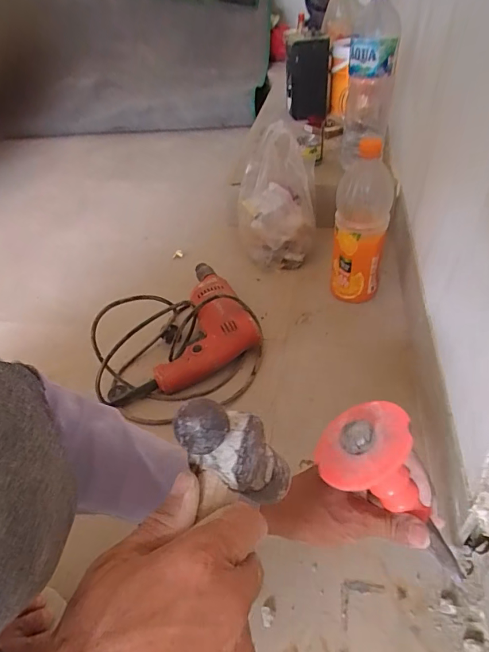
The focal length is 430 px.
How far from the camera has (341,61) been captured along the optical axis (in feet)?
4.36

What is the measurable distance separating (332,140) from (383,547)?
1.06 m

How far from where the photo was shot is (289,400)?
2.008ft

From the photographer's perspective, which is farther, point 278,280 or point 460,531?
point 278,280

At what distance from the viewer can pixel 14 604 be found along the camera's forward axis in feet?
0.49

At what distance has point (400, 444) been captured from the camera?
30.0 centimetres

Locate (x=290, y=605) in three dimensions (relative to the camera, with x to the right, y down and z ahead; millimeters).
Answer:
(44, 271, 415)

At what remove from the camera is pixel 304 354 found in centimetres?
67.9

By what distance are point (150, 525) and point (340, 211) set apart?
0.60 meters

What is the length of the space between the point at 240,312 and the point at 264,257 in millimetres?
212

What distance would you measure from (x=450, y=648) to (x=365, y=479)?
0.744ft

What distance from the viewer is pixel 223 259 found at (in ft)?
2.79

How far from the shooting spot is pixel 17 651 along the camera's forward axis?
1.247ft

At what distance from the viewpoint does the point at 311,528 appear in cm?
33.7

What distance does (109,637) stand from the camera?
0.16m

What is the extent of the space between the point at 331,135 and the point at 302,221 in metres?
0.53

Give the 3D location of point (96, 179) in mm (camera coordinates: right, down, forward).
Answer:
(-416, -411, 1204)

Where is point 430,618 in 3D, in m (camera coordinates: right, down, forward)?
(0.173, 0.272, 0.398)

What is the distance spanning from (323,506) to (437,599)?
0.19 m

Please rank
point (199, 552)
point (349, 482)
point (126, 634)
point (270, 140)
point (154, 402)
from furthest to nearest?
point (270, 140) > point (154, 402) > point (349, 482) > point (199, 552) > point (126, 634)

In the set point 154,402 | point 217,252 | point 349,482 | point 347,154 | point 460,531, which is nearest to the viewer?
point 349,482

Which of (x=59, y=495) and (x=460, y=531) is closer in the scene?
(x=59, y=495)

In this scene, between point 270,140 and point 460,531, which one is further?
point 270,140
